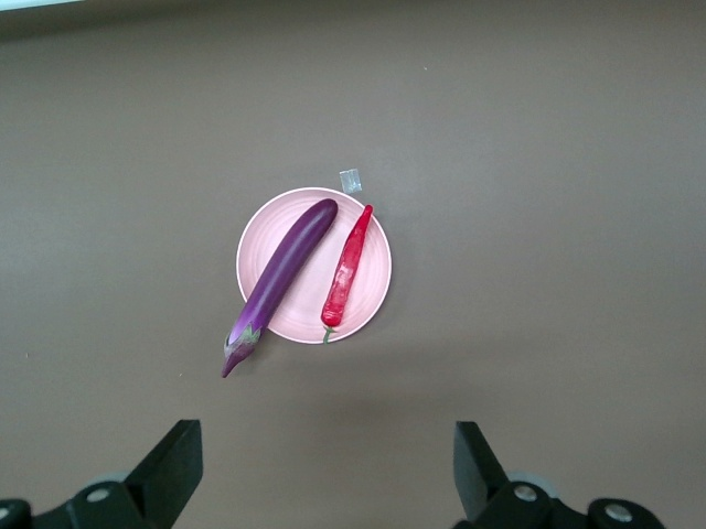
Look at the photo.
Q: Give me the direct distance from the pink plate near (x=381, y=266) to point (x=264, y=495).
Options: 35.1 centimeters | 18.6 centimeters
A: 35.1 centimeters
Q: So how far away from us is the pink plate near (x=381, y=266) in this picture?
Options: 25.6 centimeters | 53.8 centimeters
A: 53.8 centimeters
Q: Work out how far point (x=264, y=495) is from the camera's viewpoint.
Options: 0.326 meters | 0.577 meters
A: 0.577 meters
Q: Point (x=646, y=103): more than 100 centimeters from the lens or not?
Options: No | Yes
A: No
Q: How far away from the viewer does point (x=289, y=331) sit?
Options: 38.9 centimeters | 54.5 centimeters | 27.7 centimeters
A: 54.5 centimeters
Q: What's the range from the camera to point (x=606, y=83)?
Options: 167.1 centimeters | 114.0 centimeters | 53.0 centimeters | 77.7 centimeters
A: 53.0 centimeters
